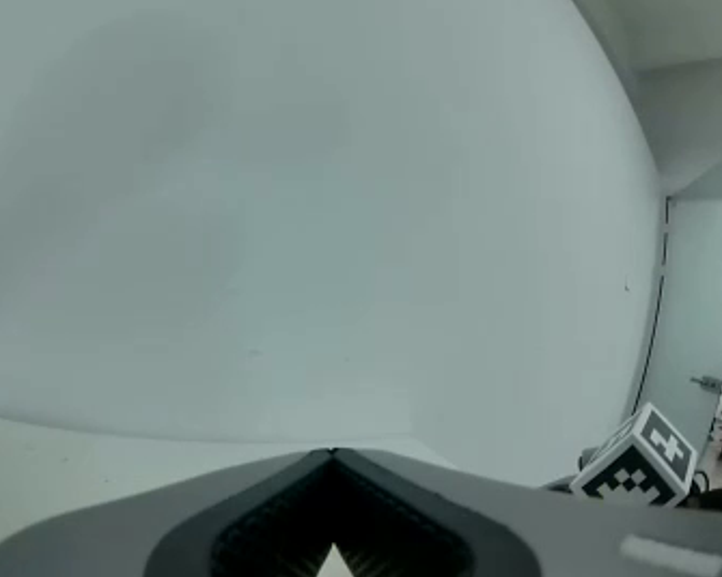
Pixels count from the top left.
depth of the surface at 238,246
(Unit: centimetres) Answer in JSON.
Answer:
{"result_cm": 43.9}
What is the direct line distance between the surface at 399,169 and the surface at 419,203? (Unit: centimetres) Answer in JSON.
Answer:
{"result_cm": 7.6}
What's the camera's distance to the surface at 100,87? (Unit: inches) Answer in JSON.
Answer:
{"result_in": 12.2}
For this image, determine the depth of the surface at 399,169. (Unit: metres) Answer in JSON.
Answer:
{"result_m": 0.579}
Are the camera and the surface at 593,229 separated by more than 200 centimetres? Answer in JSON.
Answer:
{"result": false}
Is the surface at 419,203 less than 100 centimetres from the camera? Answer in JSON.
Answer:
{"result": true}
